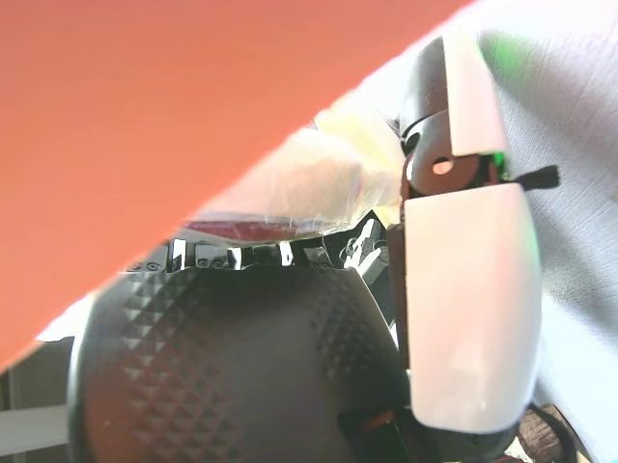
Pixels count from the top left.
Question: How far into the scene is the point at [534, 426], counting from the camera?
Answer: 32 cm

Question: What's the distance to the point at [544, 429] from the camera position?
Answer: 32 cm

Question: Find the distance between the point at [534, 426] and the point at [544, 429].
Answer: 1 cm

